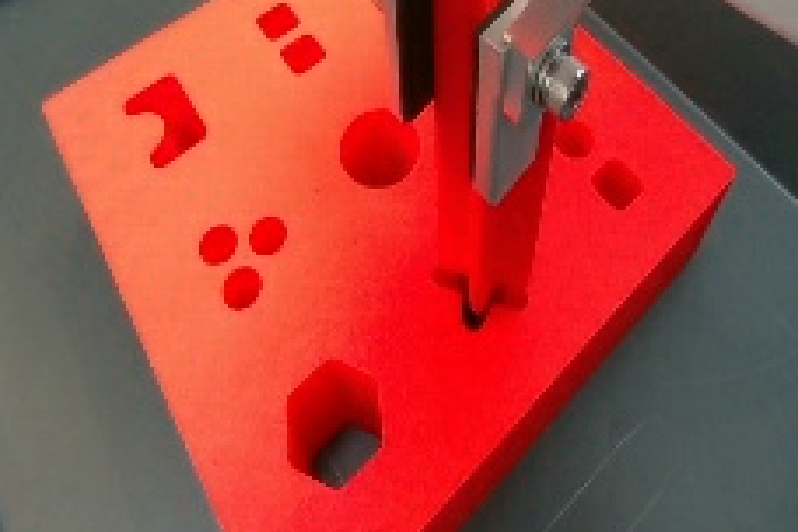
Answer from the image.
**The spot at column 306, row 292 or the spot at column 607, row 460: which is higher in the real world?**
The spot at column 306, row 292

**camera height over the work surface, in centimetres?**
About 23.4 cm

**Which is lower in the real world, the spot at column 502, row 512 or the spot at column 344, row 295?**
The spot at column 502, row 512

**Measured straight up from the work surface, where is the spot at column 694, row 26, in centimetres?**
About 3.3 cm

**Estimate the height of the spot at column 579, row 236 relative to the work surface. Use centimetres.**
About 4.9 cm

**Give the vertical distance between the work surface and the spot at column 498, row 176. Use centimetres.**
About 12.6 cm

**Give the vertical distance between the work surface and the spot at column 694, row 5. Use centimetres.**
About 4.2 cm

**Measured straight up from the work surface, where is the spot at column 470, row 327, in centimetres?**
About 4.9 cm

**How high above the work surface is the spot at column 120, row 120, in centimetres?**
About 4.9 cm

